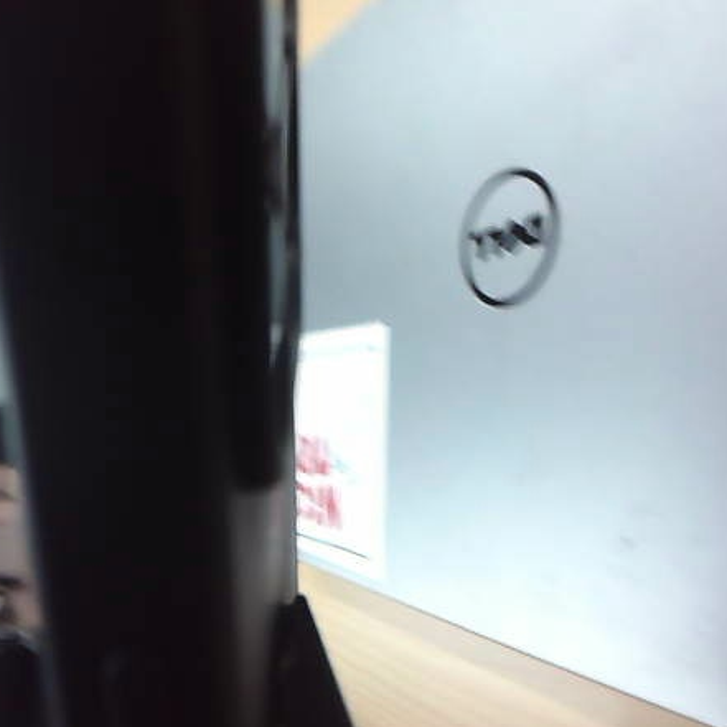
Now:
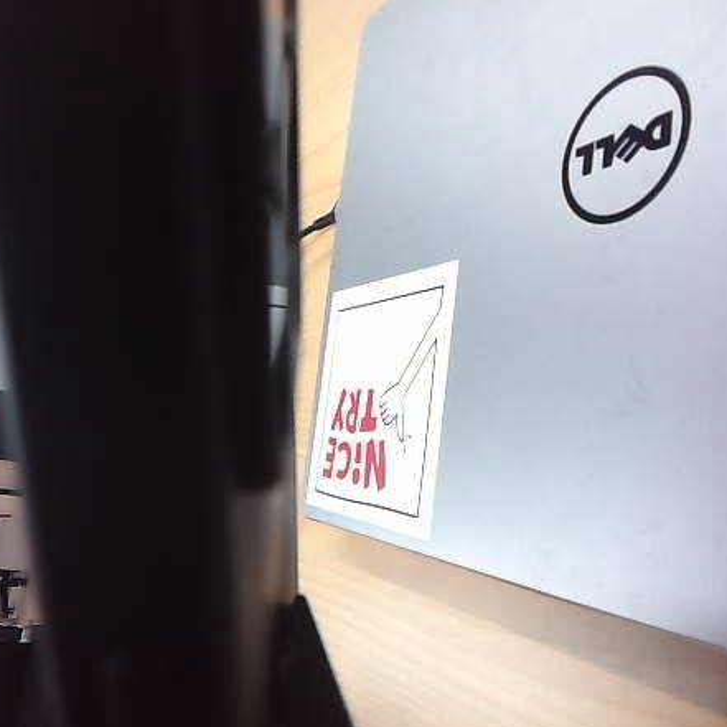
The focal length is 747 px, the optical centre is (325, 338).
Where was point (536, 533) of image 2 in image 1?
[468, 581]
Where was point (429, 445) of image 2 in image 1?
[376, 494]
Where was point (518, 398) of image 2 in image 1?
[444, 458]
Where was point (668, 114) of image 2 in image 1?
[539, 214]
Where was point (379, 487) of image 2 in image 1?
[337, 528]
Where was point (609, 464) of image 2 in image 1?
[519, 524]
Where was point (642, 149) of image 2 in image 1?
[520, 242]
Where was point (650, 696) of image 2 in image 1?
[572, 714]
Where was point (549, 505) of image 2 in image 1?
[476, 556]
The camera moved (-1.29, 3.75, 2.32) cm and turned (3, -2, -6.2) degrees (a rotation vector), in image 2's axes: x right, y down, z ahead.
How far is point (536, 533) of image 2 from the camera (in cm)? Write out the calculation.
Same point in image 1: (468, 581)
Lens distortion: small
With the camera's turn undone = (468, 581) rotated by (-3, 2, 6.2) degrees = (468, 643)
Parallax in y = 643 - 533 = 110 px
Pixels from centre = 643 - 338 = 305 px
Depth = (focal length * move down - pixels from centre * move ahead) / parallax = (747 * 3.75 - 305 * 2.32) / 110 = (2801.25 - 707.6) / 110 = 2093.65 / 110 = 19.0 cm
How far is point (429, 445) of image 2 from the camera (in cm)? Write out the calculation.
Same point in image 1: (376, 494)
Lens distortion: small
With the camera's turn undone = (376, 494) rotated by (-3, 2, 6.2) degrees = (383, 542)
Parallax in y = 542 - 445 = 97 px
Pixels from centre = 542 - 338 = 204 px
Depth = (focal length * move down - pixels from centre * move ahead) / parallax = (747 * 3.75 - 204 * 2.32) / 97 = (2801.25 - 473.28) / 97 = 2327.97 / 97 = 24.0 cm
